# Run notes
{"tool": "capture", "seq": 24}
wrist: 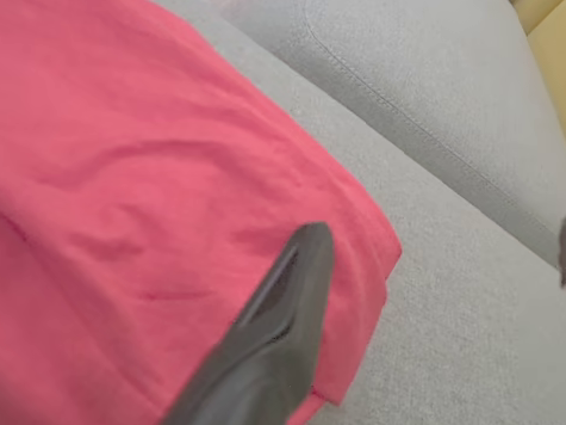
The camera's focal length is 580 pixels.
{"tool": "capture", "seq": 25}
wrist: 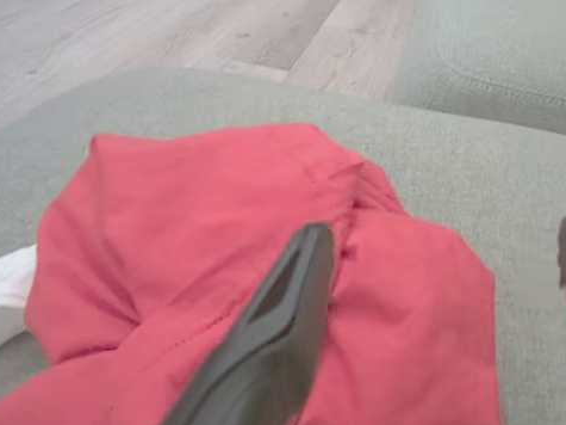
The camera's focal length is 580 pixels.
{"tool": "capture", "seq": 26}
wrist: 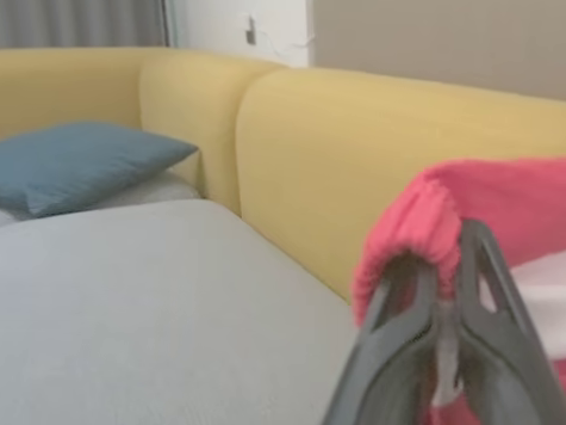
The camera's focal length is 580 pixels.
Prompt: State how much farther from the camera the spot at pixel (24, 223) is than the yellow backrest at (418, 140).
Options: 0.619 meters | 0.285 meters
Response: 0.619 meters

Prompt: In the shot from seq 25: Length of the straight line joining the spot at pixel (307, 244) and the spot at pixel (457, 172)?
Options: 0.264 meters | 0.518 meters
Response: 0.264 meters

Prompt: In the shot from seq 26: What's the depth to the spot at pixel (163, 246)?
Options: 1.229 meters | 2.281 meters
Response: 1.229 meters

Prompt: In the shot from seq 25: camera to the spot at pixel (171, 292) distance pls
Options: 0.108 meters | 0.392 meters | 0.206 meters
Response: 0.206 meters

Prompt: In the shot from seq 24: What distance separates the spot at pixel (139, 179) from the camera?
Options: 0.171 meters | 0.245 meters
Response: 0.171 meters

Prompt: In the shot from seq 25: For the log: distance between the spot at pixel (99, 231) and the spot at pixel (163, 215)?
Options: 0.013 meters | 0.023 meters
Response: 0.023 meters

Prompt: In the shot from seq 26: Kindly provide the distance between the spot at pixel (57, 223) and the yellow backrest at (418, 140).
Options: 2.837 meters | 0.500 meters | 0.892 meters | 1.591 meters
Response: 0.892 meters

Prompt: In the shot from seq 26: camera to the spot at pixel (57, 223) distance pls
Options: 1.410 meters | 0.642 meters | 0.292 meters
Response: 1.410 meters

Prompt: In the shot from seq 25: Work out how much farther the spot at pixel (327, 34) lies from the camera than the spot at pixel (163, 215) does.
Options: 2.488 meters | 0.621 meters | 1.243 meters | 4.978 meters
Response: 1.243 meters

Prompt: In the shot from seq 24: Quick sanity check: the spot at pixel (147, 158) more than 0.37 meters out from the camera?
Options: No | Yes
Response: No

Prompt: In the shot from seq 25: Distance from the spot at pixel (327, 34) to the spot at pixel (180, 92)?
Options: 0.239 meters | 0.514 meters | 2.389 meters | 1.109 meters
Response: 1.109 meters

